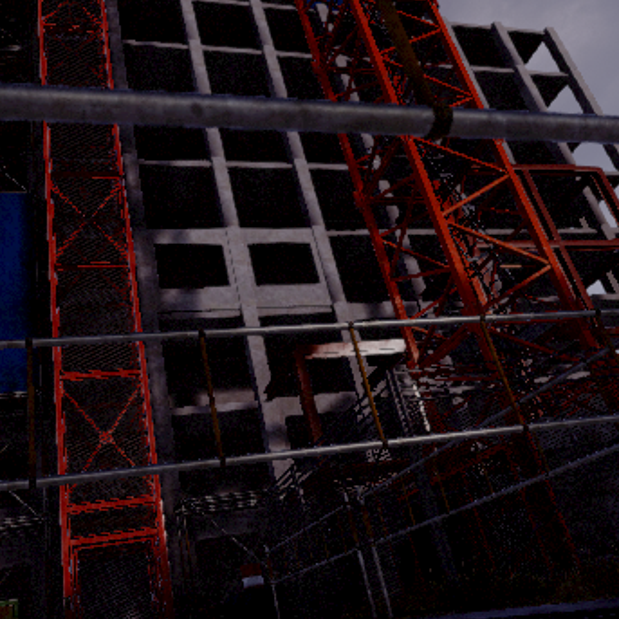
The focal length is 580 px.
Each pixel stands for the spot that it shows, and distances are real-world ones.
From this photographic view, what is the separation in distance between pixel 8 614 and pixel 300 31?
3452 centimetres

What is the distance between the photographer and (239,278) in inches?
941

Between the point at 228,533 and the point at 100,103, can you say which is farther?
the point at 228,533

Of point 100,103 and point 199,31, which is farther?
point 199,31

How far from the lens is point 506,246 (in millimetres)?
13035

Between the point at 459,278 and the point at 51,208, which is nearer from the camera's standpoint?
the point at 459,278

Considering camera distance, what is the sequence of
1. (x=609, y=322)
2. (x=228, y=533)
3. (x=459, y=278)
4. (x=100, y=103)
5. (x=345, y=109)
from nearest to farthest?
(x=100, y=103)
(x=345, y=109)
(x=459, y=278)
(x=228, y=533)
(x=609, y=322)

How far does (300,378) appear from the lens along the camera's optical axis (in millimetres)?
17883

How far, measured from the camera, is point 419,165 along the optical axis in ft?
44.3

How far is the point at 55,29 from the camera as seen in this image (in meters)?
24.2

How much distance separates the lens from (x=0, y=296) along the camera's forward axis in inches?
722

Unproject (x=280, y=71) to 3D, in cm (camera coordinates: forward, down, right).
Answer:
(3360, -1303, -185)

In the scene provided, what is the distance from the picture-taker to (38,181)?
23321 millimetres

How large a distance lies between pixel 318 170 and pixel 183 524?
18.2 metres

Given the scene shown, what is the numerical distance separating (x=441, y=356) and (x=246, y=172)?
18.0 meters

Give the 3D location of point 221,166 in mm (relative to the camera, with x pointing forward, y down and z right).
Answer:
(26813, -6387, -4181)

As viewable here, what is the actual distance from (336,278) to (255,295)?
3.78 metres

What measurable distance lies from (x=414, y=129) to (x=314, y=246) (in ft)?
84.1

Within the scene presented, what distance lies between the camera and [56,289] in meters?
19.4

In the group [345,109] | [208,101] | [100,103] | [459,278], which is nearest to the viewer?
[100,103]

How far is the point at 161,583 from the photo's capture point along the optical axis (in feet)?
47.3

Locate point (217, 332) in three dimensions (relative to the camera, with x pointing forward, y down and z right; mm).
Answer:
(2169, 96, -358)

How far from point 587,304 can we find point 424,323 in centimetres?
2315
